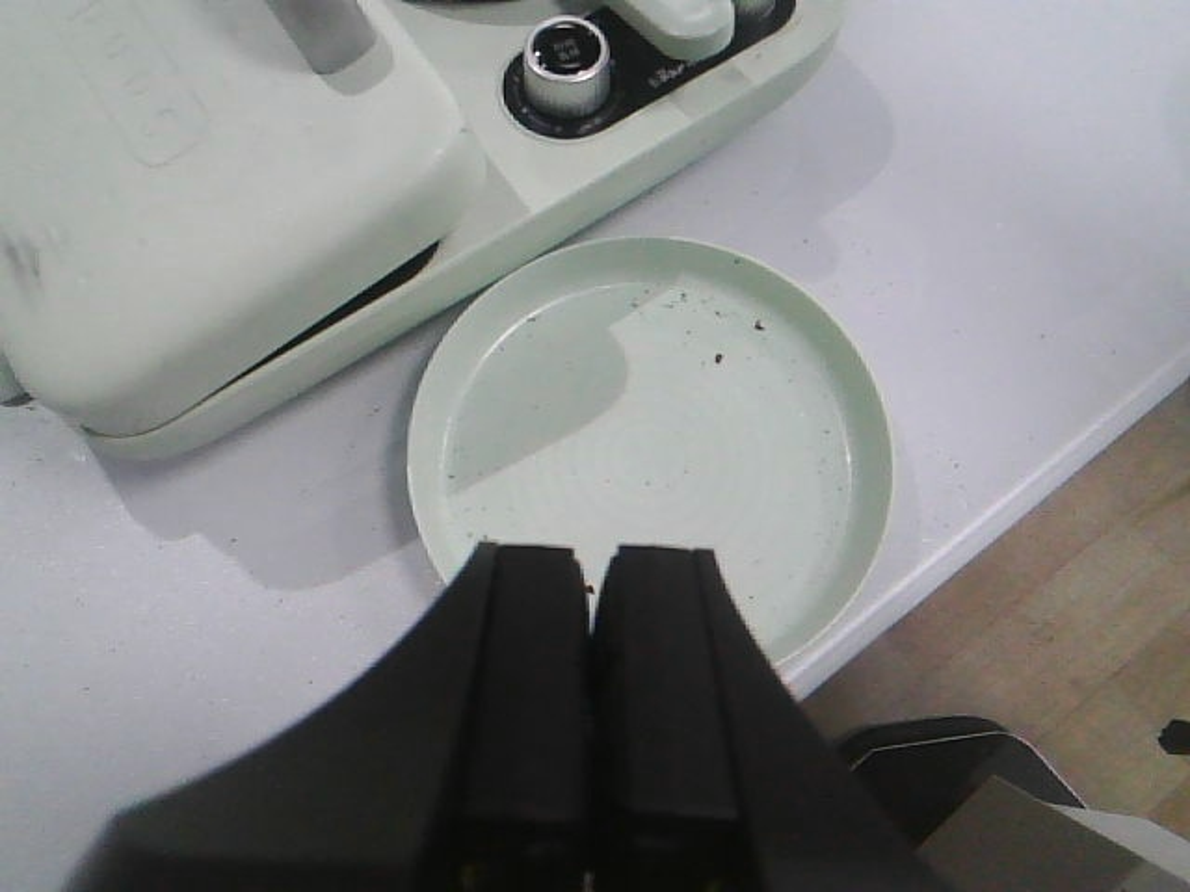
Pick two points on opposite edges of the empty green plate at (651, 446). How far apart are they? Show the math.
Real size ≈ 18.3 cm
Edge pixels: (424, 374), (891, 492)
Size in pixels = √((891 − 424)² + (492 − 374)²) = 482 px
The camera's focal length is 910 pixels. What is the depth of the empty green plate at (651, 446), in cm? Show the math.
Distance from the camera = focal length × real size / size in pixels = 910 × 18.3 / 482 = 34.5 cm
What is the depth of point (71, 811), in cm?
31.4
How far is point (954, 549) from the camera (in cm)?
35.4
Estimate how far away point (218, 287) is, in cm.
27.9
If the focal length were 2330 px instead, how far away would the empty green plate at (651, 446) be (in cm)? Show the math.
Distance from the camera = focal length × real size / size in pixels = 2330 × 18.3 / 482 = 88.5 cm
